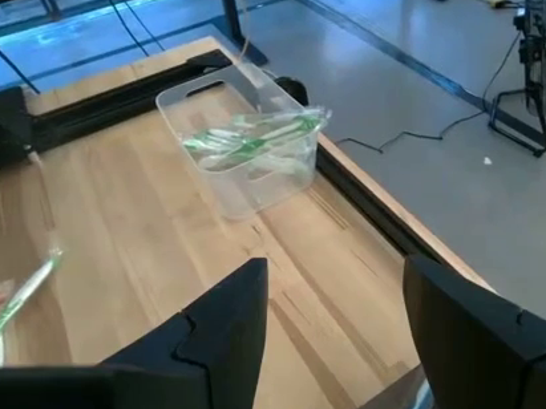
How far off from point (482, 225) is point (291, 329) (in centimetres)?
130.4

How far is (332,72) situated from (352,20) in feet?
2.145

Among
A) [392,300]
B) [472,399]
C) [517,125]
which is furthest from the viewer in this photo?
[517,125]

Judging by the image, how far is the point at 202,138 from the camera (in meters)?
0.584

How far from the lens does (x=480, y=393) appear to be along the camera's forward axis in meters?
0.068

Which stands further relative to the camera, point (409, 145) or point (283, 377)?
point (409, 145)

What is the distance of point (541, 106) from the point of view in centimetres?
154.7

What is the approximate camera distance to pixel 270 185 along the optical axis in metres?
0.491

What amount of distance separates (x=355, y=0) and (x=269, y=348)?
3.074 metres

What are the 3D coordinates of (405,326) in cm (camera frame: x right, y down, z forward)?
(11.9, 10.8, 37.6)

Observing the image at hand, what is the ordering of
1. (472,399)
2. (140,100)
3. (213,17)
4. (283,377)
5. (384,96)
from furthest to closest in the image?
(213,17)
(384,96)
(140,100)
(283,377)
(472,399)

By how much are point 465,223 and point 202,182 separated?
1221 mm

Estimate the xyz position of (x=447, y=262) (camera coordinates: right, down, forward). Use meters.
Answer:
(0.164, 0.054, 0.394)

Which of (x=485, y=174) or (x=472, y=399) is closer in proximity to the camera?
(x=472, y=399)

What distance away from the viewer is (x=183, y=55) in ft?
2.647

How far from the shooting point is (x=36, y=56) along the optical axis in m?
2.978

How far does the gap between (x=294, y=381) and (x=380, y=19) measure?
2.789 m

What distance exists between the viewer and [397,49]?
2.407 m

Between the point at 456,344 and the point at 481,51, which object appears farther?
the point at 481,51

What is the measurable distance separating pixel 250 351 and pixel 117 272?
41.6 centimetres

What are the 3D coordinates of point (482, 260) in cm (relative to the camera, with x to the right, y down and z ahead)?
(69.6, 18.7, 137.4)

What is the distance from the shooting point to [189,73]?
737 mm

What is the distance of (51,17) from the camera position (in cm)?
329.6
